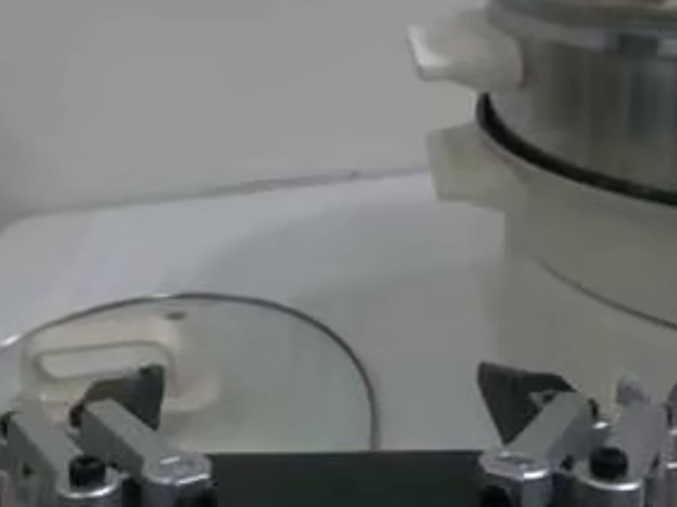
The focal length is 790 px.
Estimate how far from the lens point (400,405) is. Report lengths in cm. ~44.1 cm
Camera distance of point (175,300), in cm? ~55.0 cm
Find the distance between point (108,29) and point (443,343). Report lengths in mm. ~393 mm
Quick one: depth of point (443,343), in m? ~0.487 m
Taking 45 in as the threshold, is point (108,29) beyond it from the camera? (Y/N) N
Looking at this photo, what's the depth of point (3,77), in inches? ~26.2 in
